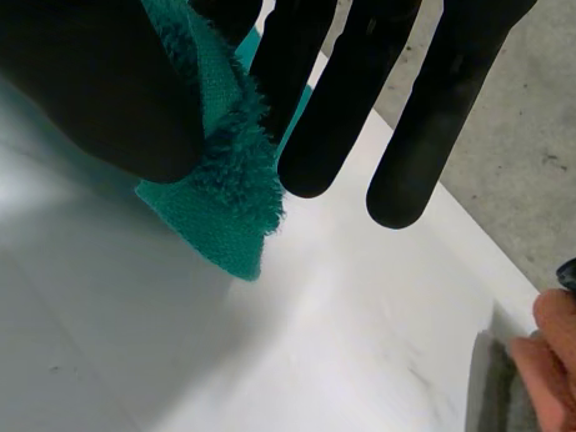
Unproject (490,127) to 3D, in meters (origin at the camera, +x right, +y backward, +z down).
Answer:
(0.234, -0.592, -0.102)

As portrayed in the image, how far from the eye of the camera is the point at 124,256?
176 mm

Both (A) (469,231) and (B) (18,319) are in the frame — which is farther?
(A) (469,231)

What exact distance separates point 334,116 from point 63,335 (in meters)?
0.100

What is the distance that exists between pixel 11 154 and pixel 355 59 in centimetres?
12.3

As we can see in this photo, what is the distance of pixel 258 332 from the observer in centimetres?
20.3

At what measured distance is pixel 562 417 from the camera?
0.821 feet

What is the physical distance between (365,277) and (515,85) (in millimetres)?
388

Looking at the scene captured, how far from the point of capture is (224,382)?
0.174 meters

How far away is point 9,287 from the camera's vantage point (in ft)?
0.448

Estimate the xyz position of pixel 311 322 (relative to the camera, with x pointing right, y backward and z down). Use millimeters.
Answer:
(11, -234, 50)

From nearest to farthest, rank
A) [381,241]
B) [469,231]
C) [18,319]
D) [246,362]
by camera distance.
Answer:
[18,319]
[246,362]
[381,241]
[469,231]

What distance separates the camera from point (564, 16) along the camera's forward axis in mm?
537

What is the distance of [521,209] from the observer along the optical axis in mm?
602

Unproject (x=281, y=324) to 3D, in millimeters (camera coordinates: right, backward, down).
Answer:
(-3, -217, 47)

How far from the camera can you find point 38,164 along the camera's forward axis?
6.79 inches

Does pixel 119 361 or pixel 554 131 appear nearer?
pixel 119 361

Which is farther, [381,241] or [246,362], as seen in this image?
[381,241]

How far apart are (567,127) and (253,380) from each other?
518 millimetres

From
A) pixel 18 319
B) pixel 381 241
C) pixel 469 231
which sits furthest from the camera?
pixel 469 231

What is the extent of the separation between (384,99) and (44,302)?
0.547 metres

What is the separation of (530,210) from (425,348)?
373 millimetres

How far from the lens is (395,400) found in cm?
24.5
